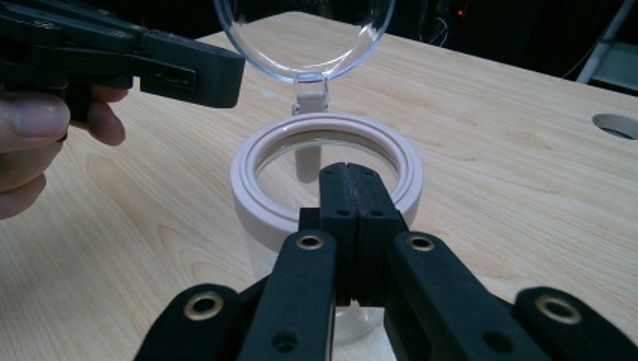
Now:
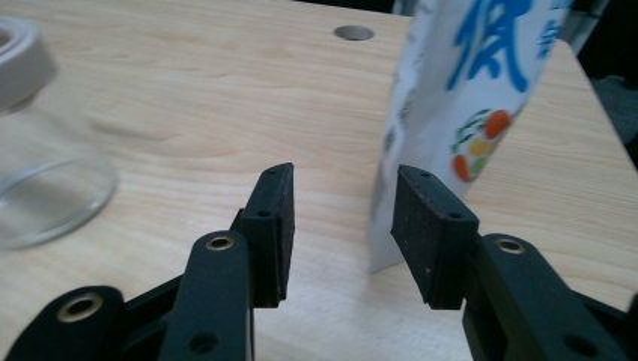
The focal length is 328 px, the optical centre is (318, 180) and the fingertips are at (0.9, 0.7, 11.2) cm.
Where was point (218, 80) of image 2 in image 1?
[468, 165]
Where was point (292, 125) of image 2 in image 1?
[579, 255]
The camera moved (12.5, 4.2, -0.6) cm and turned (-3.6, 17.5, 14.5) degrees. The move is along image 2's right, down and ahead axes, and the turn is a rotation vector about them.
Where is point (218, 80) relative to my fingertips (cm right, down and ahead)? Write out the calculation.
Match in image 1: (468, 165)
Lens distortion: small
Corrected for the turn = (468, 165) rotated by (3.6, -17.5, -14.5) degrees = (350, 124)
Parallax in x = 350 − 218 = 132 px
Pixels from centre = 350 − 318 = 32 px
Depth = (focal length × move right − pixels from centre × move ahead) ÷ parallax = (328 × 12.5 − 32 × (-0.6)) ÷ 132 = (4100 − (-19.2)) ÷ 132 = 4119.2 ÷ 132 = 31.2 cm
Right of the camera = (x − centre x) × depth ÷ focal length = (218 − 318) × 31.2 ÷ 328 = -9.5 cm
Down from the camera = (y − centre y) × depth ÷ focal length = (80 − 180) × 31.2 ÷ 328 = -9.5 cm
Offset = (right, down, depth) − fingertips = (-9.5, -9.5, 31.2) − (0.9, 0.7, 11.2) = (-10.4, -10.2, 20.0) cm
Would closing now pinch that exact spot? no
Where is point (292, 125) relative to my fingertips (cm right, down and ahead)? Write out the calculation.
Match in image 1: (579, 255)
Lens distortion: small
Corrected for the turn = (579, 255) rotated by (3.6, -17.5, -14.5) degrees = (449, 178)
Parallax in x = 449 − 292 = 157 px
Pixels from centre = 449 − 318 = 131 px
Depth = (focal length × move right − pixels from centre × move ahead) ÷ parallax = (328 × 12.5 − 131 × (-0.6)) ÷ 157 = (4100 − (-78.6)) ÷ 157 = 4178.6 ÷ 157 = 26.6 cm
Right of the camera = (x − centre x) × depth ÷ focal length = (292 − 318) × 26.6 ÷ 328 = -2.1 cm
Down from the camera = (y − centre y) × depth ÷ focal length = (125 − 180) × 26.6 ÷ 328 = -4.5 cm
Offset = (right, down, depth) − fingertips = (-2.1, -4.5, 26.6) − (0.9, 0.7, 11.2) = (-3.0, -5.2, 15.4) cm
Would closing now pinch that exact spot? no
